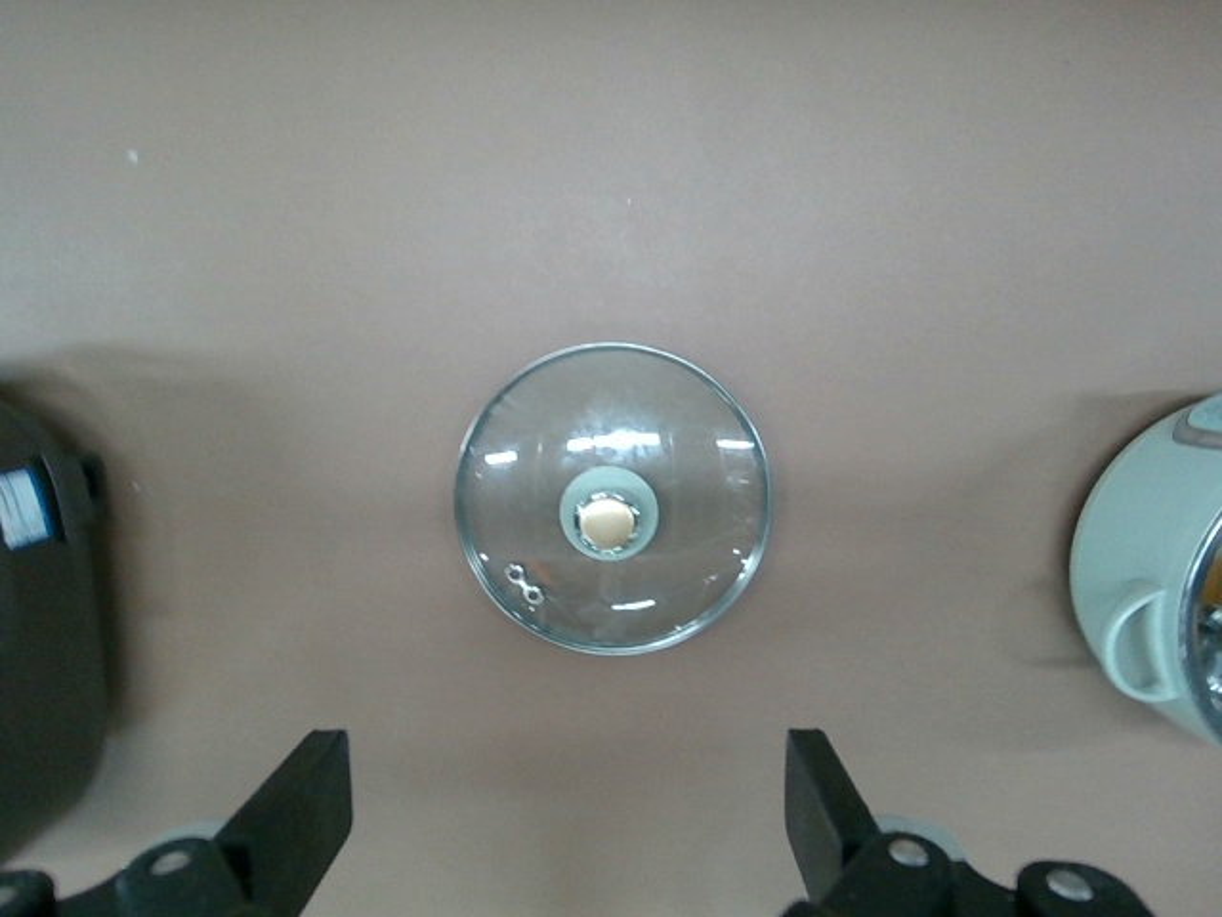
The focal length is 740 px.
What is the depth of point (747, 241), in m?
0.524
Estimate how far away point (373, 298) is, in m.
0.540
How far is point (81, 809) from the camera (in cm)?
62.4
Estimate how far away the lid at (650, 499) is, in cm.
55.8
